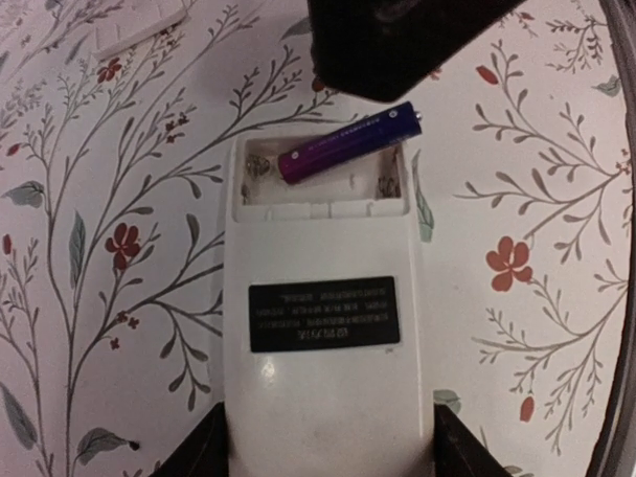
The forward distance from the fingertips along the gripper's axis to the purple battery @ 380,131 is 0.037 m.
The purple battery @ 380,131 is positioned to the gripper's right.
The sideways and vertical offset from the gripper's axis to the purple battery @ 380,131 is 0.013 m right and 0.074 m up.
